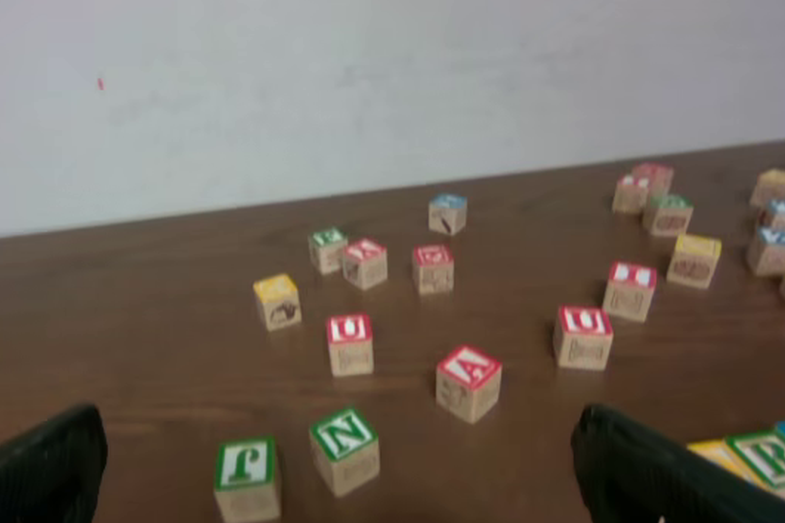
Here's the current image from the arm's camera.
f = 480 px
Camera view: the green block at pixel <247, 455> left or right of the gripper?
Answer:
left
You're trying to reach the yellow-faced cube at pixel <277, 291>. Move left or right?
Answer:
left
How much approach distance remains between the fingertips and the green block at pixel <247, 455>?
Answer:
112 millimetres
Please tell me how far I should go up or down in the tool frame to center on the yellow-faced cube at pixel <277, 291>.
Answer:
down 120 millimetres
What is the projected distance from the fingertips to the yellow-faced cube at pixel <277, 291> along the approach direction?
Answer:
267 millimetres
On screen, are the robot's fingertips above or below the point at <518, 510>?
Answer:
above
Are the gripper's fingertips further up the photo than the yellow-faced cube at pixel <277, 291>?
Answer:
no
